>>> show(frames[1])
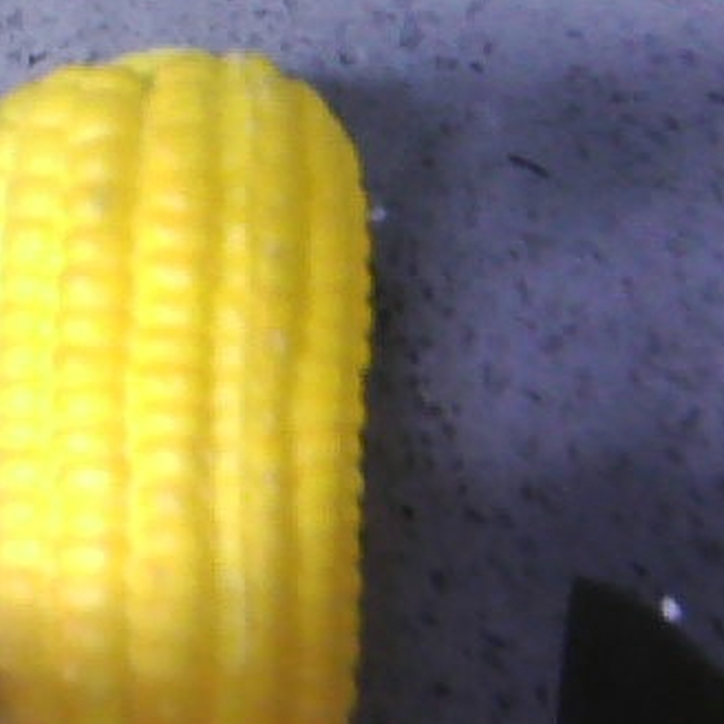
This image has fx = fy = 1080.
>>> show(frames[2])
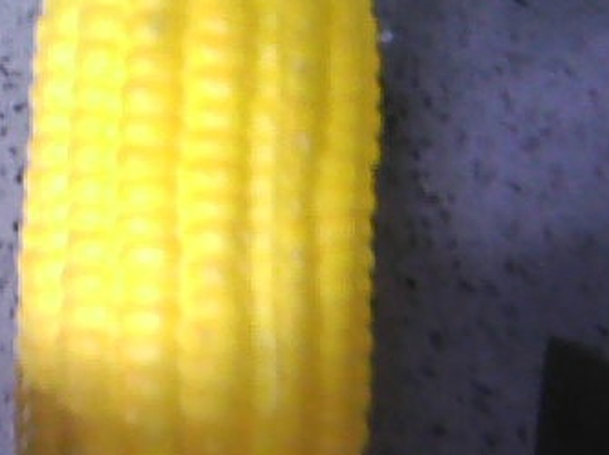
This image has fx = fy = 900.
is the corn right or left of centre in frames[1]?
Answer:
left
